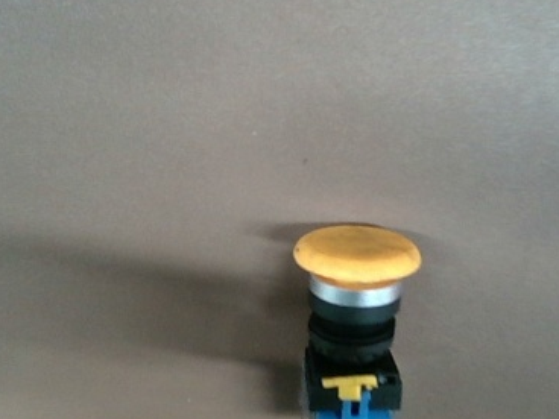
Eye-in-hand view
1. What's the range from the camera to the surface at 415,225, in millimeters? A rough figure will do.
It's about 199 millimeters away.
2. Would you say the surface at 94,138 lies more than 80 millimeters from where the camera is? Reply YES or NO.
YES
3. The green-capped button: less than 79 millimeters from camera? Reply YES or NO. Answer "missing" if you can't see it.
missing
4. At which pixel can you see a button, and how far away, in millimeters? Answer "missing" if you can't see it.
351,362, 180 millimeters
